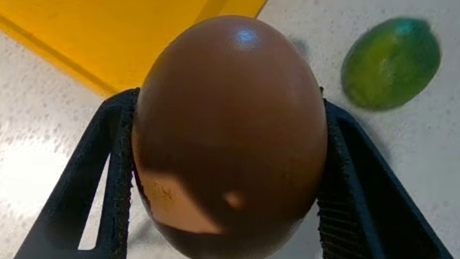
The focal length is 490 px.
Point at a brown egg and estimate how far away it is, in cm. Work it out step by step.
Location: (231, 118)
Edges: (132, 141), (326, 141)
Apparent size = 326 - 132 = 194 px
Physical size ≈ 4.0 cm
Distance = focal length * physical size / apparent size = 490 * 4.0 / 194 = 10.1 cm
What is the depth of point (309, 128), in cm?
9.7
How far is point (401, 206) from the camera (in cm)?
9.0
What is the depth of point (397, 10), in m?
0.417
